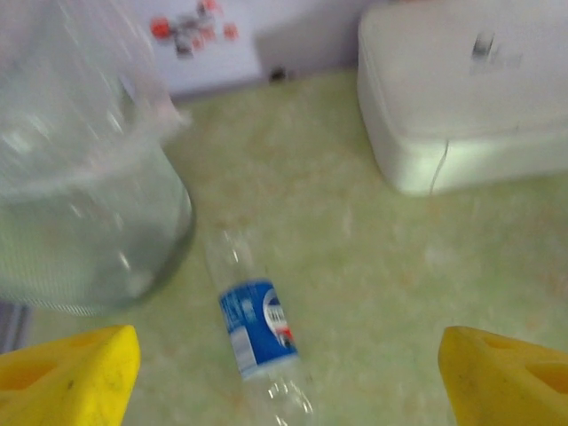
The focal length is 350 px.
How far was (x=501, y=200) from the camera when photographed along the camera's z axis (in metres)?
0.395

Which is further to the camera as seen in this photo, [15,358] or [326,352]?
[326,352]

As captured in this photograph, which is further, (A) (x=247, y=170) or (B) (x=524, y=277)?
(A) (x=247, y=170)

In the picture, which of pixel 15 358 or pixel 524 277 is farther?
pixel 524 277

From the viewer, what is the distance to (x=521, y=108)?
13.40 inches

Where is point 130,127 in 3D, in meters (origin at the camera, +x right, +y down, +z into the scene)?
(-0.100, -0.056, 0.227)

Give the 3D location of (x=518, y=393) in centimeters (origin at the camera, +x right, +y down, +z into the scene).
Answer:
(4.2, 3.2, 6.2)

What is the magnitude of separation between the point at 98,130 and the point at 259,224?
24.1cm

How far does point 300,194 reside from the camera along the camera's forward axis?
1.435 feet

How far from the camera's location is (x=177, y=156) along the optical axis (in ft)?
1.623

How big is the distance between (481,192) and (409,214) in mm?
88

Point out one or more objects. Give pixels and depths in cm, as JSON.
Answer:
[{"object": "bin", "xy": [79, 204], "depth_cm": 24.0}, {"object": "blue-labelled plastic bottle", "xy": [257, 331], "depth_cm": 31.1}]

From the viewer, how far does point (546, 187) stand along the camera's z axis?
0.394 meters

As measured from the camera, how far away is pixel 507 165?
1.213ft

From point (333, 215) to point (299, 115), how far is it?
0.165 meters

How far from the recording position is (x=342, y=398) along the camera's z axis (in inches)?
12.99

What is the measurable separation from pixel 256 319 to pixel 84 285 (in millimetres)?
173

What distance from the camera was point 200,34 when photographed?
1.571ft
